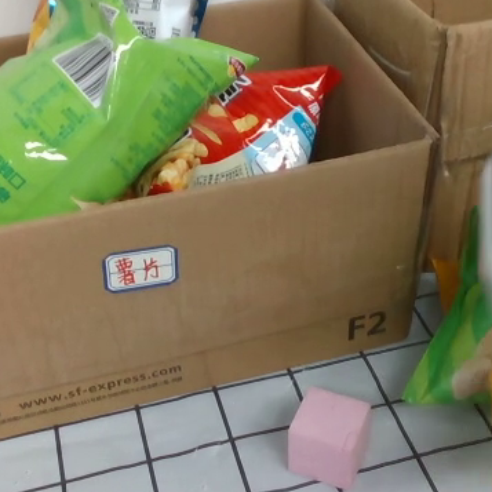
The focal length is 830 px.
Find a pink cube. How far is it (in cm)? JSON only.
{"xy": [330, 426], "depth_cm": 44.0}
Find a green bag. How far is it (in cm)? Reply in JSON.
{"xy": [59, 130], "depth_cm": 39.9}
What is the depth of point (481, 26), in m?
0.45
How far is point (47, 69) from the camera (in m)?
0.41
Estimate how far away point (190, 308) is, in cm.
45.3
